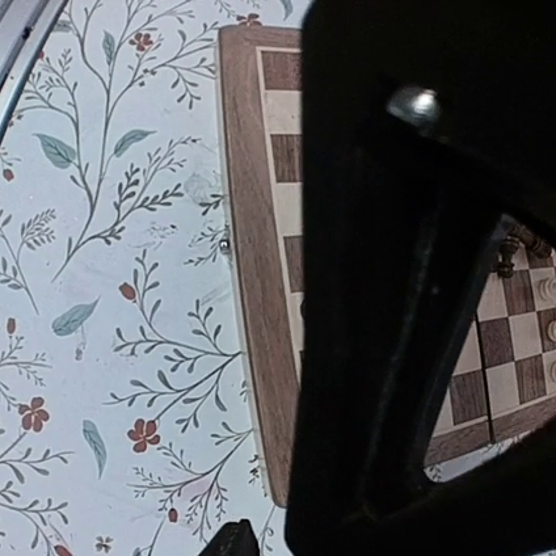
- the board located at (504, 394) depth from viewpoint: 27.9 cm
- lateral move to align with the board located at (504, 394): 11.2 cm right
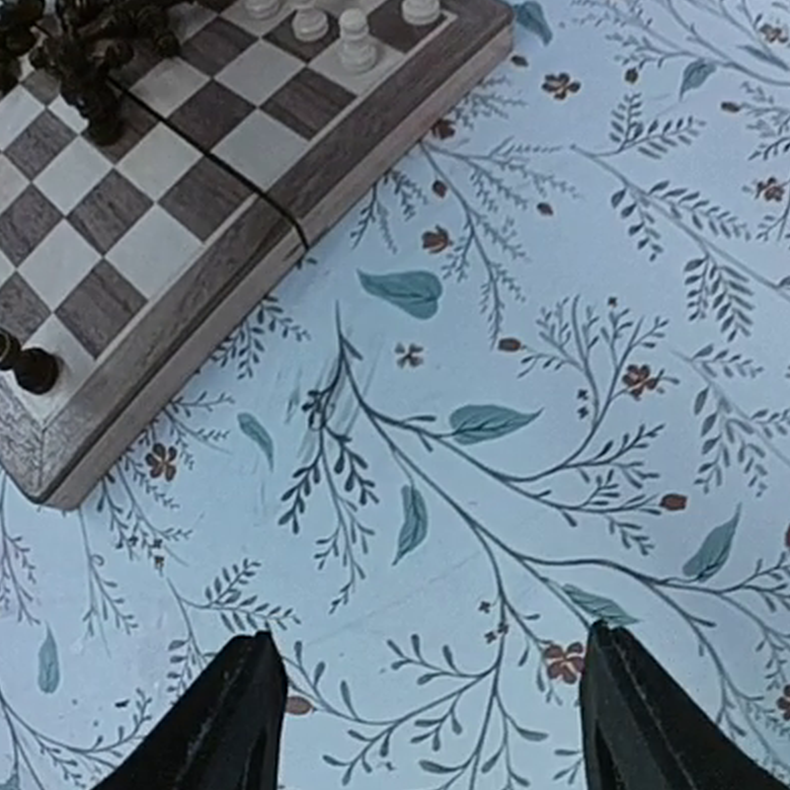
- the dark pawn located at (35, 367) depth from viewpoint: 22.4 cm
- lateral move to align with the dark pawn located at (35, 367): 13.9 cm left
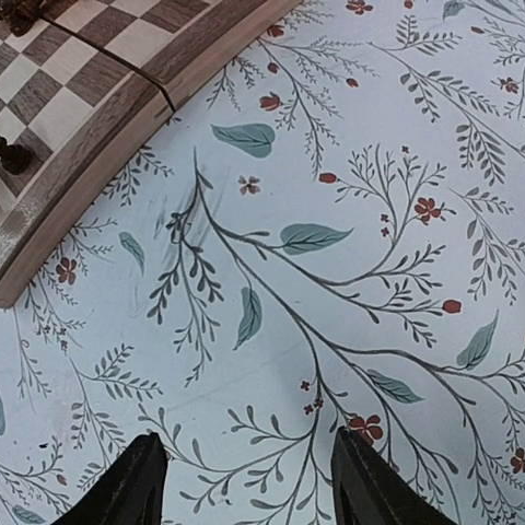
- the board located at (68, 92) depth from viewpoint: 17.2 cm
- lateral move to align with the board located at (68, 92): 9.3 cm left
